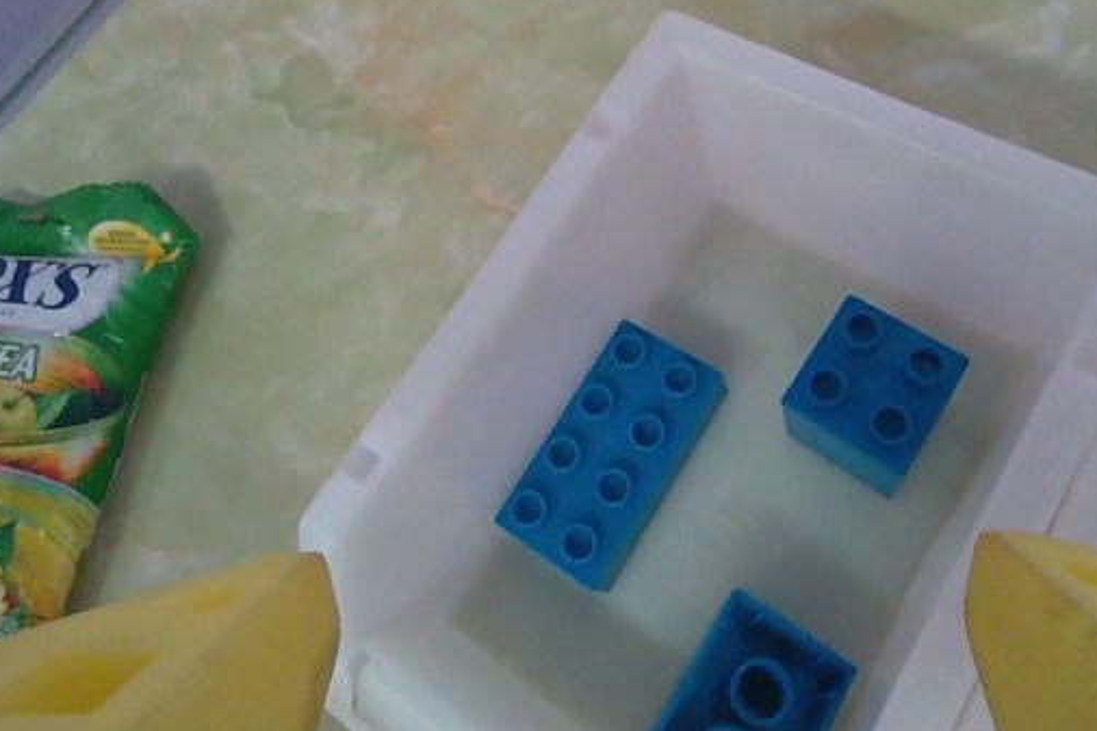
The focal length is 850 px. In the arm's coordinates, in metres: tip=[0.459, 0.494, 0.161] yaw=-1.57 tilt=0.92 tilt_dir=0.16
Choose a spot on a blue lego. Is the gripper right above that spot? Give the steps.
Blue lego: pixel (759, 695)
Going straight down, the gripper lands at: (751, 630)
Offset right in the image ~ 0.000 m
Offset up in the image ~ -0.014 m
Image right, in the arm's axes = (cos(yaw), sin(yaw)) = (cos(-1.57), sin(-1.57)) = (0.001, -1.000)
Image up, in the arm's axes = (-sin(yaw), cos(yaw)) = (1.000, 0.001)
Move = offset right * image right + offset up * image up = 0.000 * (0.001, -1.000) + (-0.014) * (1.000, 0.001) = (-0.014, 0.000) m
New position = tip + move = (0.459, 0.494) + (-0.014, 0.000) = (0.445, 0.494) m
Distance to move = sqrt((-0.014)**2 + 0.000**2) = 0.014 m
Lined up (within 0.02 m)? 0.014 < 0.02, so yes
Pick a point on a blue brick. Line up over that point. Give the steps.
Blue brick: pixel (586, 499)
Going straight down, the gripper lands at: (751, 630)
Offset right in the image ~ -0.040 m
Offset up in the image ~ 0.032 m
Image right, in the arm's axes = (cos(yaw), sin(yaw)) = (cos(-1.57), sin(-1.57)) = (0.001, -1.000)
Image up, in the arm's axes = (-sin(yaw), cos(yaw)) = (1.000, 0.001)
Move = offset right * image right + offset up * image up = -0.040 * (0.001, -1.000) + 0.032 * (1.000, 0.001) = (0.032, 0.040) m
New position = tip + move = (0.459, 0.494) + (0.032, 0.040) = (0.491, 0.534) m
Distance to move = sqrt(0.032**2 + 0.040**2) = 0.051 m
Already lined up (within 0.02 m)? 0.051 >= 0.02, so no
